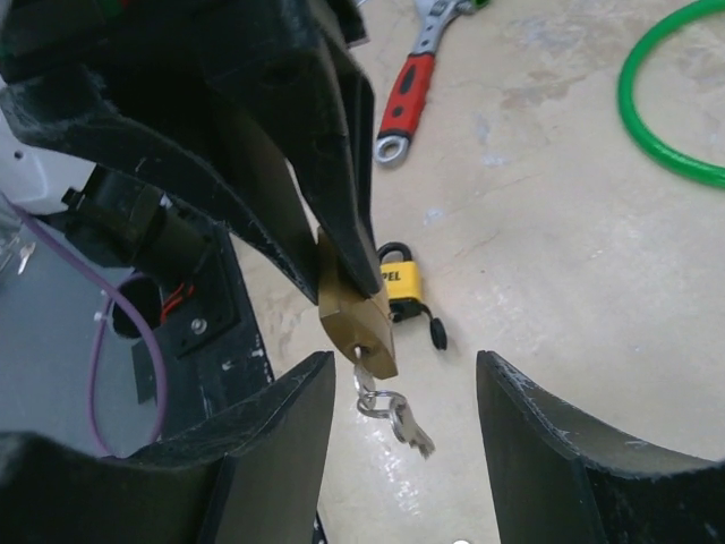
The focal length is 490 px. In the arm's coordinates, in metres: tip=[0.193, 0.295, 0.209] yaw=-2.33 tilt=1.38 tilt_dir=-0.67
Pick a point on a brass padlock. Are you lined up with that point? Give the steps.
Brass padlock: at (355, 316)
Spot straight below the gripper: (523, 472)
Error right in the picture ≈ -0.023 m
Error up in the picture ≈ 0.026 m
Picture right, in the arm's axes = (cos(yaw), sin(yaw)) = (cos(-2.33), sin(-2.33)) = (-0.688, -0.725)
Picture up, in the arm's axes = (-sin(yaw), cos(yaw)) = (0.725, -0.688)
Move = error right × picture right + error up × picture up = -0.023 × (-0.688, -0.725) + 0.026 × (0.725, -0.688) = (0.035, -0.001) m
Target = tip + move = (0.193, 0.295) + (0.035, -0.001) = (0.228, 0.294) m
Length of the move = √(0.035² + (-0.001)²) = 0.035 m
Lined up (within 0.02 m)? 0.035 ≥ 0.02, so no
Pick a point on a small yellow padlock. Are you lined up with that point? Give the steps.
Small yellow padlock: at (401, 271)
Spot straight below the gripper: (523, 472)
Error right in the picture ≈ -0.069 m
Error up in the picture ≈ 0.143 m
Picture right, in the arm's axes = (cos(yaw), sin(yaw)) = (cos(-2.33), sin(-2.33)) = (-0.688, -0.725)
Picture up, in the arm's axes = (-sin(yaw), cos(yaw)) = (0.725, -0.688)
Move = error right × picture right + error up × picture up = -0.069 × (-0.688, -0.725) + 0.143 × (0.725, -0.688) = (0.151, -0.048) m
Target = tip + move = (0.193, 0.295) + (0.151, -0.048) = (0.344, 0.247) m
Length of the move = √(0.151² + (-0.048)²) = 0.158 m
Lined up (within 0.02 m)? 0.158 ≥ 0.02, so no
